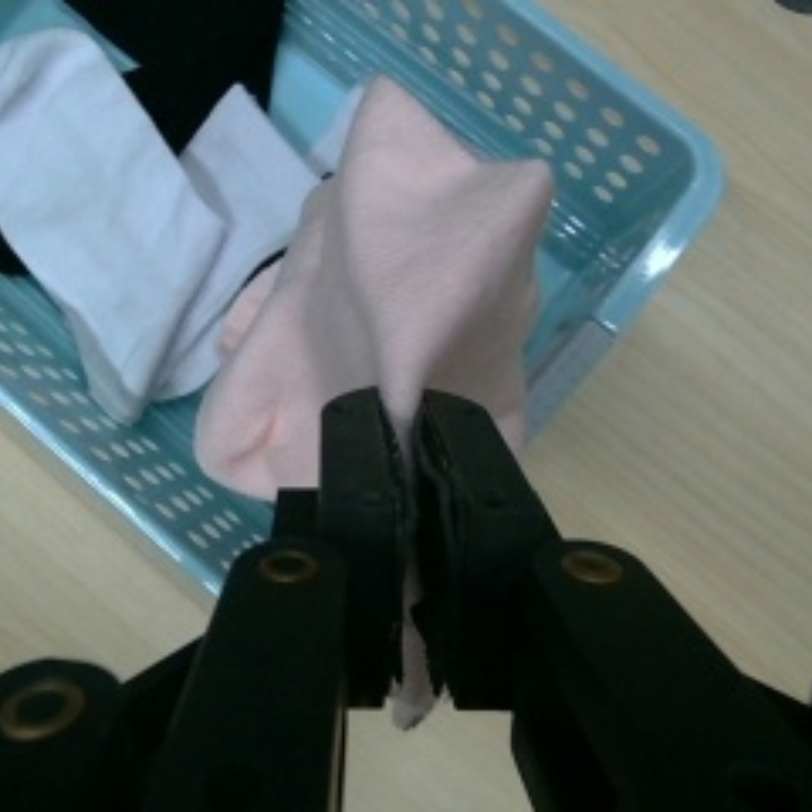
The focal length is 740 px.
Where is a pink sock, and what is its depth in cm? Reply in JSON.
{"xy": [397, 306], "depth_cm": 11.2}
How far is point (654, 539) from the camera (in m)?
0.305
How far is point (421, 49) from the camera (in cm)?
29.2
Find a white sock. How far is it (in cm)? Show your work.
Pixel: (82, 204)
Edge pixels: (21, 262), (267, 118)
Span in the image = sqrt((267 - 21)^2 + (262 - 118)^2) = 285 px
Real span ≈ 11.9 cm
Depth = focal length * real span / span in the image = 740 * 11.9 / 285 = 30.9 cm
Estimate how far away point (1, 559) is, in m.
0.328
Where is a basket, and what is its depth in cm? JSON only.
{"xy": [634, 153], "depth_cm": 24.9}
